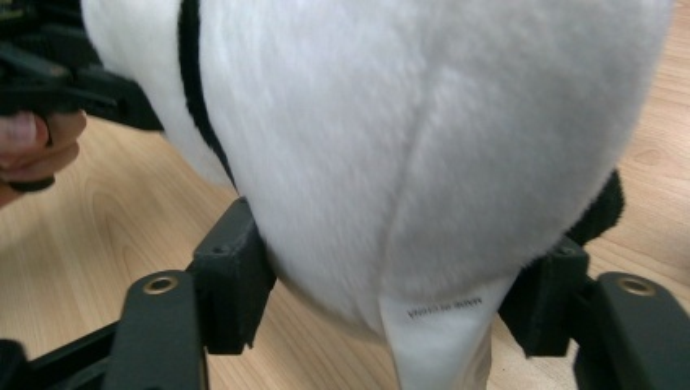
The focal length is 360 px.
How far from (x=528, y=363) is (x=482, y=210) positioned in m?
0.14

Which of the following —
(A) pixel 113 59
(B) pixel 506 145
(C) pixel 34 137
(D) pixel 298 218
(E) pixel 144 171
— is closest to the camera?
(B) pixel 506 145

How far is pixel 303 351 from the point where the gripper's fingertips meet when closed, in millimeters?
122

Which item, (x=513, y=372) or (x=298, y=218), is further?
(x=513, y=372)

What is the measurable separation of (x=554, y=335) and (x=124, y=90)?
0.595ft

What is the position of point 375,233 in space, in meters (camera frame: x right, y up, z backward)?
(0.006, -0.007, -0.068)

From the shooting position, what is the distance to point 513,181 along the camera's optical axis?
6.9 centimetres

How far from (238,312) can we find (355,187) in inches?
1.37

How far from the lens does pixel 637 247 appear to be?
0.19 metres

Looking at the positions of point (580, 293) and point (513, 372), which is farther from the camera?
point (513, 372)

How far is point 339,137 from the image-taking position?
75 mm

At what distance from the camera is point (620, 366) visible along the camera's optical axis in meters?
0.05

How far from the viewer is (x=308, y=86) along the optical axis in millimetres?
74

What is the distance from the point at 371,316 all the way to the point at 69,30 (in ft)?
0.74

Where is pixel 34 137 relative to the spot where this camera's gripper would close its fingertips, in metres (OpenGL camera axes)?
(-0.172, 0.037, -0.072)

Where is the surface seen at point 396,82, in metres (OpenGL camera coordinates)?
(0.010, 0.021, -0.066)

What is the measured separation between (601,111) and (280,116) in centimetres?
6.2

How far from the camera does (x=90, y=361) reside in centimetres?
6.1

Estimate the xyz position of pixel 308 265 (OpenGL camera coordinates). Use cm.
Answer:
(-1.0, -1.9, -9.7)

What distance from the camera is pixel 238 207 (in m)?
0.09

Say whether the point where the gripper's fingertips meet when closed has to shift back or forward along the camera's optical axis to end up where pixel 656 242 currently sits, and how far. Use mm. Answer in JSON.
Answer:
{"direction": "forward", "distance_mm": 75}

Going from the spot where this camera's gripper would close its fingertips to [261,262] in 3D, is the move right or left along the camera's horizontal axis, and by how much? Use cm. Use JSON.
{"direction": "left", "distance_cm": 2.9}

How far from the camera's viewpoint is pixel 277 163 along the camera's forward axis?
87 mm

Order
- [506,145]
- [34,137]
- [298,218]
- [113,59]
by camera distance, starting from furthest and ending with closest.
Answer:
[34,137], [113,59], [298,218], [506,145]

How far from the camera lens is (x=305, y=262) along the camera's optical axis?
0.317ft

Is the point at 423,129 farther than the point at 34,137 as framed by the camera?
No

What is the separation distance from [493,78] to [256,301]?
66mm
